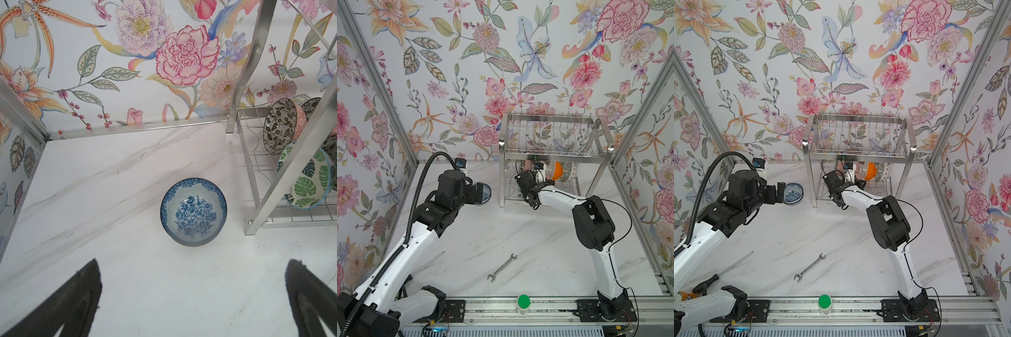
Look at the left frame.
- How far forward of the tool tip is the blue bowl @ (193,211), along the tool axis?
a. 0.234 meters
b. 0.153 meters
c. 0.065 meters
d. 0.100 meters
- a
